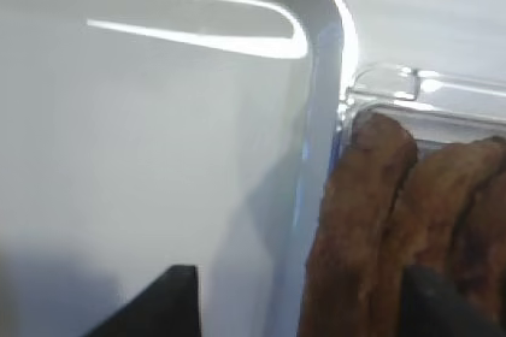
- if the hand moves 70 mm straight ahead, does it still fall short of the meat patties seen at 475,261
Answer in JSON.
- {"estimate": false}
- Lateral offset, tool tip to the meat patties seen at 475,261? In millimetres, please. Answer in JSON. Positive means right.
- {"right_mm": 48}
